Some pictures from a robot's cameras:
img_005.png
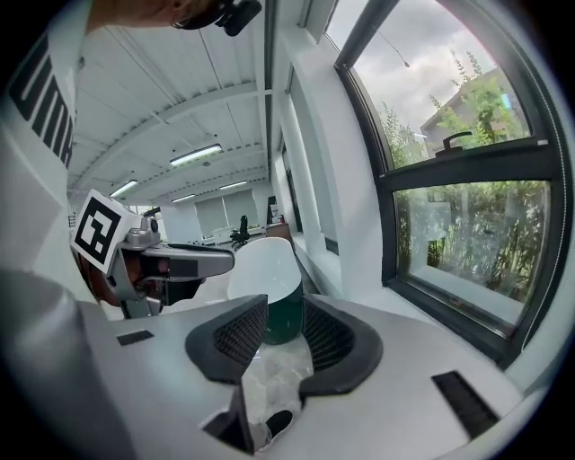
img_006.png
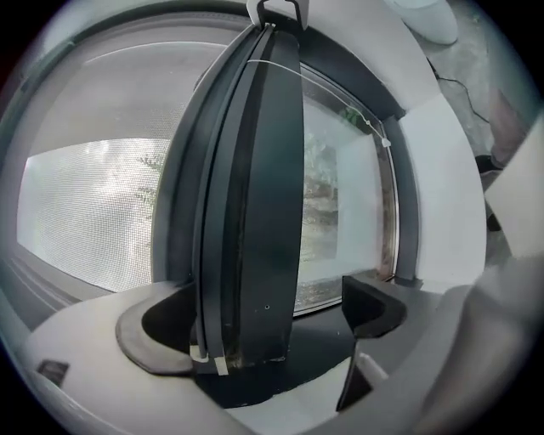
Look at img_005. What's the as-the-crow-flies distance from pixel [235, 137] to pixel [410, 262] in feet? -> ~11.6 feet
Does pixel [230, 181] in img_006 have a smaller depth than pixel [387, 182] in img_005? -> yep
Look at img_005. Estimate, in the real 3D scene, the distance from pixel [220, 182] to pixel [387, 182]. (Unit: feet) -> ~16.6 feet
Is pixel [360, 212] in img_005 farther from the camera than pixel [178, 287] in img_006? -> yep
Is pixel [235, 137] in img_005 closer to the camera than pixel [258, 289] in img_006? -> nope
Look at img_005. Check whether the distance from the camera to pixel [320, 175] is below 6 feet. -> yep
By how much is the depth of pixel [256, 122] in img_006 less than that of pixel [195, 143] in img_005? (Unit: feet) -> 7.4 feet
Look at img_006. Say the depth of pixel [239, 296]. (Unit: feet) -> ~0.3 feet
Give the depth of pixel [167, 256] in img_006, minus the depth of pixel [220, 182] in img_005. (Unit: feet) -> -14.6 feet
